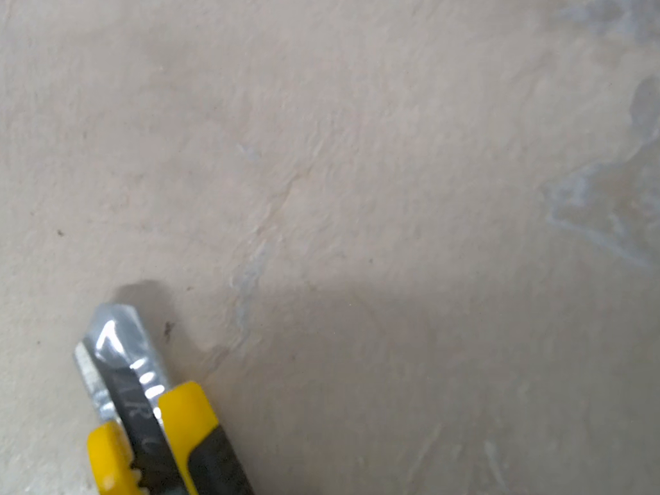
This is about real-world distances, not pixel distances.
[request] distance between the point at <365, 415> and the point at <116, 76>?
[reply] 9.5 cm.
[request] How far from the camera would you say the point at <519, 318> is?
[reply] 10.6 cm.
[request] distance camera the point at <363, 421>
[reply] 10.0 cm.
[request] Guess how far the point at <308, 229> is from the lens.
[reply] 10.2 cm.
[request] How much distance lies between the point at <308, 229> and the point at <449, 286>, point to point?
[reply] 3.3 cm.
[request] Please tell me the depth of the point at <100, 257> as seen from the camera.
[reply] 9.5 cm.
[request] I need to know if the point at <116, 76> is closer than 5 cm to the camera. Yes or no?
[reply] No.
